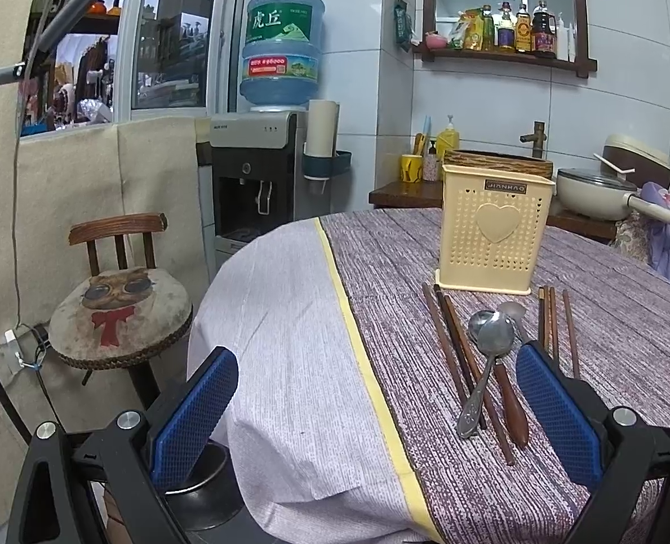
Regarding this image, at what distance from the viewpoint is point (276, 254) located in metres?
0.54

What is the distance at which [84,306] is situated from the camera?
558mm

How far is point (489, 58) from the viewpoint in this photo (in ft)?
3.52

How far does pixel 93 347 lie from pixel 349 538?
48.3cm

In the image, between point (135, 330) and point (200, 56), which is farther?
point (200, 56)

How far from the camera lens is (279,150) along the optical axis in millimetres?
920

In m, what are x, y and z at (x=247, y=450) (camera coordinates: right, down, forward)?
(-0.070, 0.137, 0.235)

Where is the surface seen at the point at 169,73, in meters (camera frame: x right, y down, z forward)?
(-0.565, -0.627, 0.899)

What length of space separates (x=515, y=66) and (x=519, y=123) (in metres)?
0.25

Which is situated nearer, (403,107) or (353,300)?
(353,300)

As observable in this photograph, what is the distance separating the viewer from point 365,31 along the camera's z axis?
36.83 inches

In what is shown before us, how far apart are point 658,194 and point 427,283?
847 millimetres

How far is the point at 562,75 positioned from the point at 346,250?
122.2 centimetres

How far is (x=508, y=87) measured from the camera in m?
1.11

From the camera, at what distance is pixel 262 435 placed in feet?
0.74

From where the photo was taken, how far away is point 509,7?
918 mm
